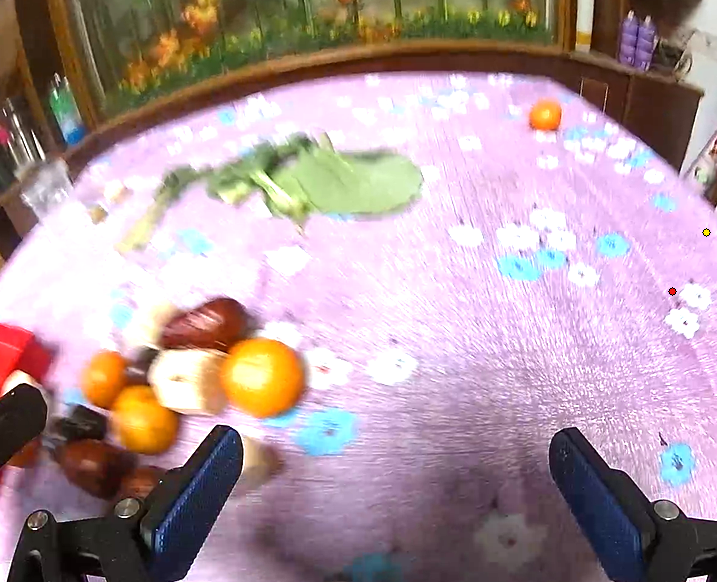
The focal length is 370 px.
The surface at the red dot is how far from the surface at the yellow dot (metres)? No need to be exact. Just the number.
0.10
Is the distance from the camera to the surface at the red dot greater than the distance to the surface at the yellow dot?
no
